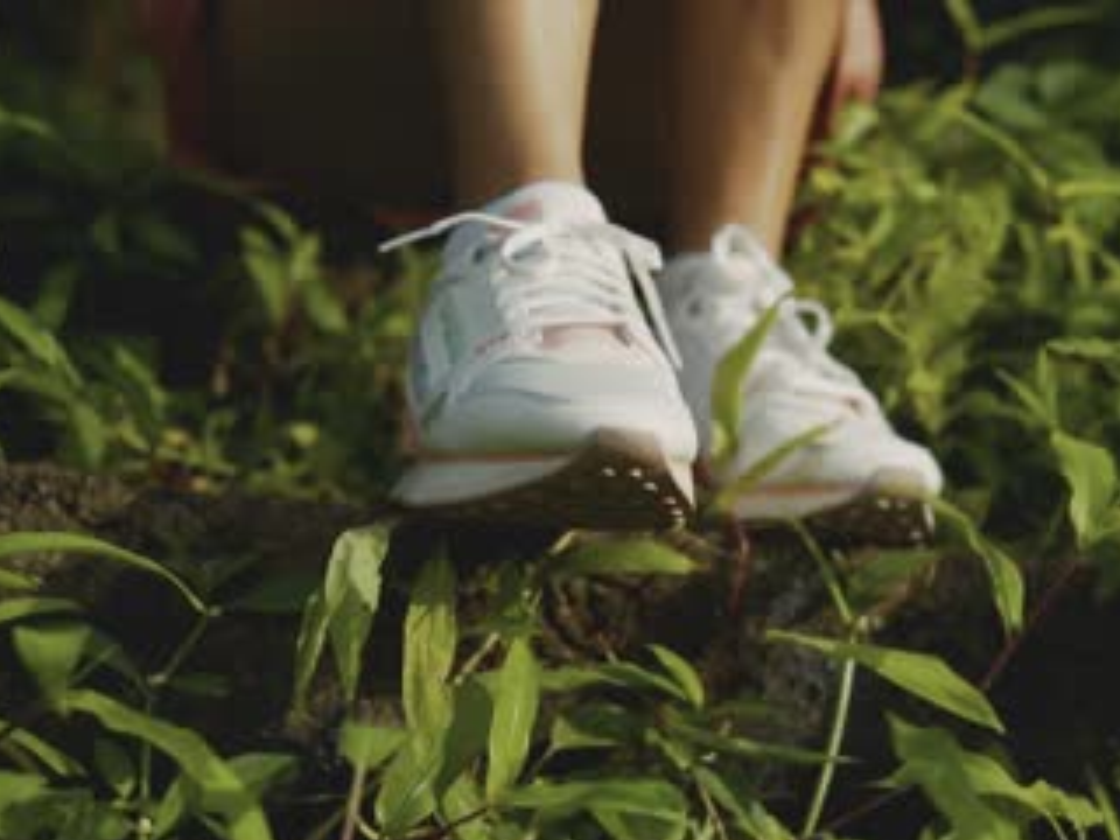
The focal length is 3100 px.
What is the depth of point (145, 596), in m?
1.104
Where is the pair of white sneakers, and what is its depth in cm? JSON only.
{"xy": [638, 386], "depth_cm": 107.2}
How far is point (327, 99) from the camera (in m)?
1.387
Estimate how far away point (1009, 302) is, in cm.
146.6
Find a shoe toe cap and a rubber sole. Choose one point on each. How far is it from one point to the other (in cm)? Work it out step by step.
Shoe toe cap: at (561, 411), depth: about 105.3 cm
Rubber sole: at (558, 488), depth: about 106.5 cm
Difference across the image: about 2.6 cm
Depth difference = 106.5 - 105.3 = 1.2 cm
Distance = sqrt(difference across the image^2 + depth difference^2) = sqrt(2.6^2 + 1.2^2) = 2.9 cm
